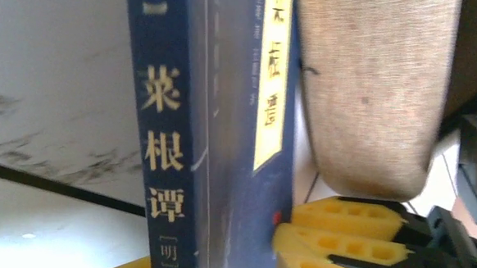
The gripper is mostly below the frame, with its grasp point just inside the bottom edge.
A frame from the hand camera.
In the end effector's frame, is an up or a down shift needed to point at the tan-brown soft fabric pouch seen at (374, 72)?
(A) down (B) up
B
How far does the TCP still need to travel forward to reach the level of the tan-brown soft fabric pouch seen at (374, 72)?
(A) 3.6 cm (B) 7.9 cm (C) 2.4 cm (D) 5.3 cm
B
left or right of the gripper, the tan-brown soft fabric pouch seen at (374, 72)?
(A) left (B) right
B
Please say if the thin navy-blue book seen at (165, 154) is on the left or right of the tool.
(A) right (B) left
B
